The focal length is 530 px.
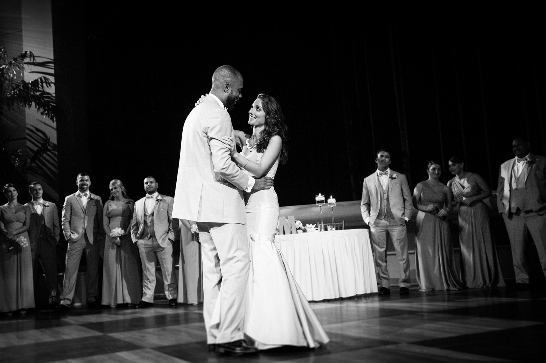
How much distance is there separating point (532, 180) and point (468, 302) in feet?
6.45

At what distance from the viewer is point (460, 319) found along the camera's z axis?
364 cm

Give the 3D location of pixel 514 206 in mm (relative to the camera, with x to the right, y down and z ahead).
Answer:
(2754, 283, 6020)

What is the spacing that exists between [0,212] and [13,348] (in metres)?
3.67

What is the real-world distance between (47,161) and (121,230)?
2.62m

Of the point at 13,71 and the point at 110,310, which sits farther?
the point at 13,71

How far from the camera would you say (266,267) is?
3025mm

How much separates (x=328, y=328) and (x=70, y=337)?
1959mm

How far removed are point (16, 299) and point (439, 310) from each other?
207 inches

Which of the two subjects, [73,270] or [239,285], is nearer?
[239,285]

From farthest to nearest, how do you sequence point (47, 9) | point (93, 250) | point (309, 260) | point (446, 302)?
point (47, 9), point (93, 250), point (309, 260), point (446, 302)

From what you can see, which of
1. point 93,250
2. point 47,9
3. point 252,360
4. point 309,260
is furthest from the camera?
point 47,9

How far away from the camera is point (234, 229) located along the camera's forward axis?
2.87 meters

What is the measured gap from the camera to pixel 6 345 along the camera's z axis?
3797 millimetres

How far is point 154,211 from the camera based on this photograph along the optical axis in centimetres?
682

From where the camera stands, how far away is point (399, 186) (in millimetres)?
6480

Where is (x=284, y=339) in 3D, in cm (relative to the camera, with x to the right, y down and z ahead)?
(6, 83, 279)

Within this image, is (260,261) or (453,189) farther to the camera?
(453,189)

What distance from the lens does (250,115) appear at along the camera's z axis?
342 cm

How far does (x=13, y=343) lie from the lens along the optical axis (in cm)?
389

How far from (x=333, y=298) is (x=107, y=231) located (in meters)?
3.13

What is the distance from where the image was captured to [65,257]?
756 centimetres

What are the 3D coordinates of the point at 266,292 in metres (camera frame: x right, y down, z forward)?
(-0.04, 0.62, 2.94)
